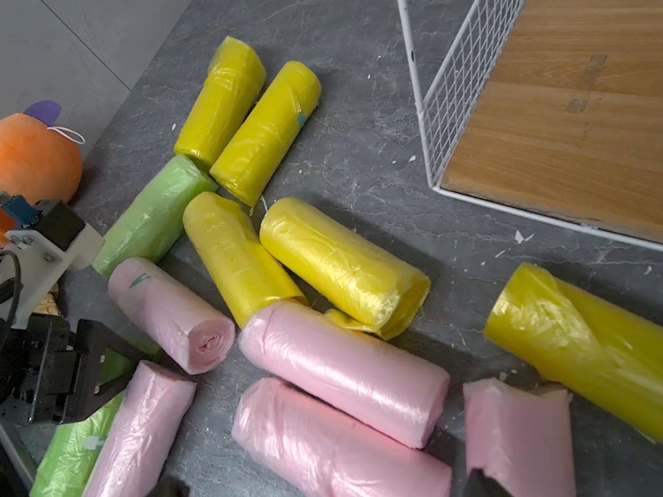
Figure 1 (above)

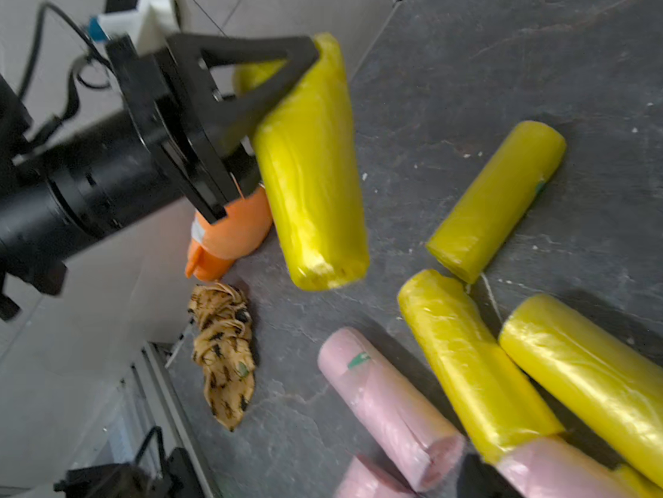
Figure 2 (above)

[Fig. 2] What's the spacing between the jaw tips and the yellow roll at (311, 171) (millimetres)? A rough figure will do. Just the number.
134
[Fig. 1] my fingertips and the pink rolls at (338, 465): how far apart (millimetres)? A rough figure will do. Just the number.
124
